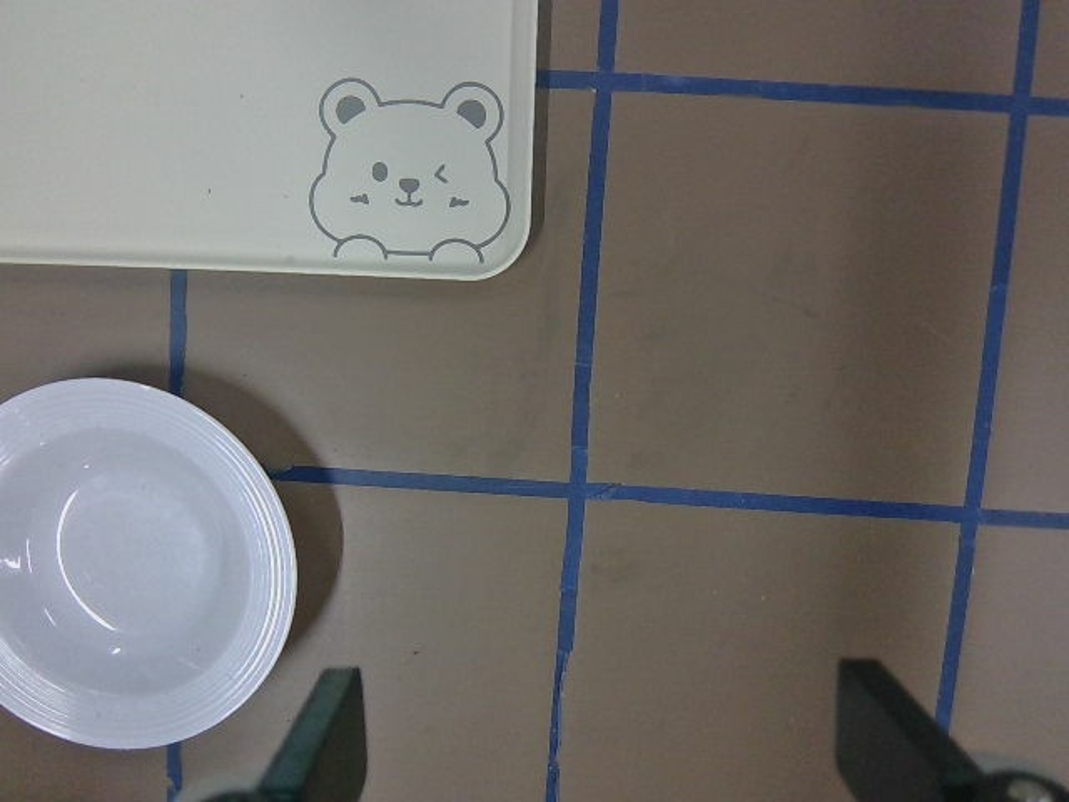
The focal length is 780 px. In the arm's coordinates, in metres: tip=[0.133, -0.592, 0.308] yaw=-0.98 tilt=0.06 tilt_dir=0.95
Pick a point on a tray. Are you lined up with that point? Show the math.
Tray: at (236, 134)
Spot straight below the gripper: (571, 469)
Offset right in the image ≈ -0.188 m
Offset up in the image ≈ 0.199 m
Image right, in the arm's axes = (cos(yaw), sin(yaw)) = (cos(-0.98), sin(-0.98)) = (0.557, -0.830)
Image up, in the arm's axes = (-sin(yaw), cos(yaw)) = (0.830, 0.557)
Move = offset right × image right + offset up × image up = -0.188 × (0.557, -0.830) + 0.199 × (0.830, 0.557) = (0.060, 0.267) m
Target = tip + move = (0.133, -0.592) + (0.060, 0.267) = (0.193, -0.325) m
Length of the move = √(0.060² + 0.267²) = 0.274 m
Lined up (within 0.02 m)? 0.274 ≥ 0.02, so no
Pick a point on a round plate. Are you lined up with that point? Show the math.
Round plate: at (151, 567)
Spot straight below the gripper: (571, 469)
Offset right in the image ≈ -0.258 m
Offset up in the image ≈ -0.054 m
Image right, in the arm's axes = (cos(yaw), sin(yaw)) = (cos(-0.98), sin(-0.98)) = (0.557, -0.830)
Image up, in the arm's axes = (-sin(yaw), cos(yaw)) = (0.830, 0.557)
Move = offset right × image right + offset up × image up = -0.258 × (0.557, -0.830) + (-0.054) × (0.830, 0.557) = (-0.189, 0.184) m
Target = tip + move = (0.133, -0.592) + (-0.189, 0.184) = (-0.056, -0.408) m
Length of the move = √((-0.189)² + 0.184²) = 0.264 m
Lined up (within 0.02 m)? 0.264 ≥ 0.02, so no
